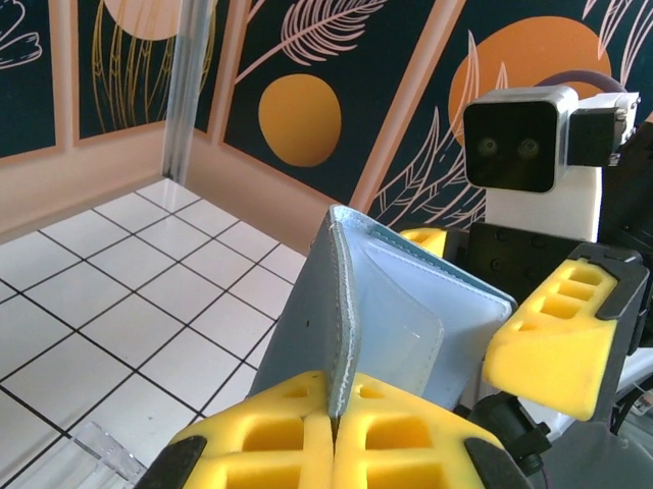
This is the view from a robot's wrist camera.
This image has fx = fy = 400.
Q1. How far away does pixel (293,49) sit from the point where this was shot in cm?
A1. The depth of pixel (293,49) is 73.0 centimetres.

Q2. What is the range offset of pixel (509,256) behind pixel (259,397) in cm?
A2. Relative to the camera, pixel (509,256) is deeper than pixel (259,397) by 11.3 centimetres.

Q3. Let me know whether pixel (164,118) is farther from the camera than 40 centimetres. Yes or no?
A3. yes

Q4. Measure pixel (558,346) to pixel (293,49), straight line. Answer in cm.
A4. Between pixel (558,346) and pixel (293,49), the distance is 73.5 centimetres.

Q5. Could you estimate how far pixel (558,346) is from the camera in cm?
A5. The distance from the camera to pixel (558,346) is 11.9 centimetres.

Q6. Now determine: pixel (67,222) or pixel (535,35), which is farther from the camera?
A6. Between pixel (67,222) and pixel (535,35), the greater distance from the camera belongs to pixel (67,222).

